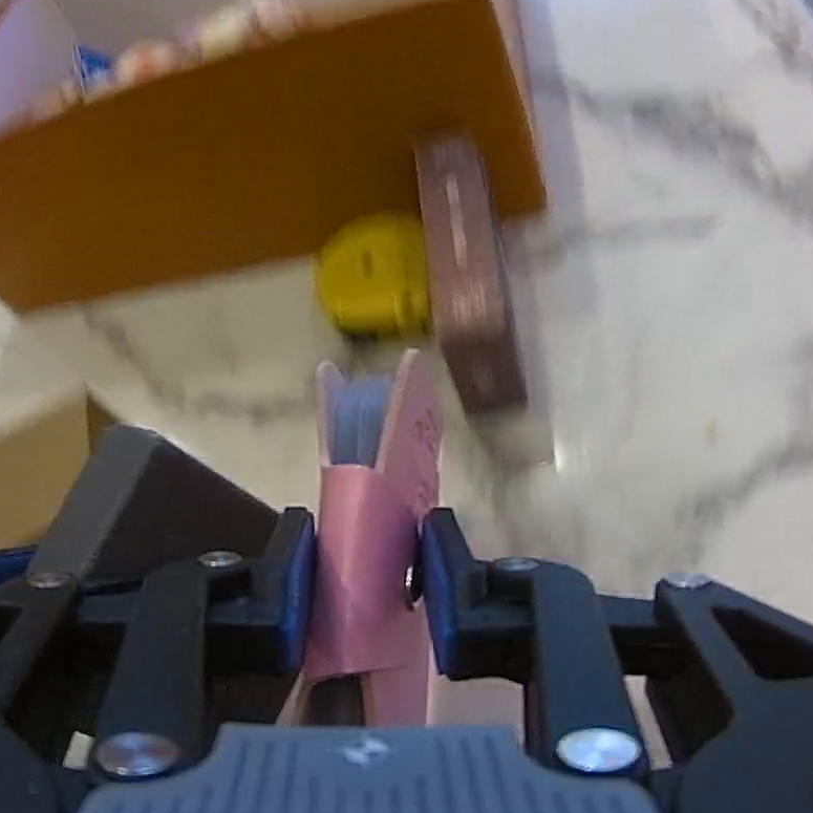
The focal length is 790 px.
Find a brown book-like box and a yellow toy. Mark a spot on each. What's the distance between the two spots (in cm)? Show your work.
Brown book-like box: at (462, 232), depth ≈ 26.0 cm
Yellow toy: at (373, 270), depth ≈ 31.6 cm
Offset in the image plane ≈ 3.0 cm
Depth offset = 31.6 - 26.0 = 5.6 cm
Total distance = sqrt(offset in the image plane^2 + depth offset^2) = sqrt(3.0^2 + 5.6^2) = 6.4 cm
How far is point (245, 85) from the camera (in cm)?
27.8
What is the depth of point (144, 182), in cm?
32.2
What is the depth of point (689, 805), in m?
0.048
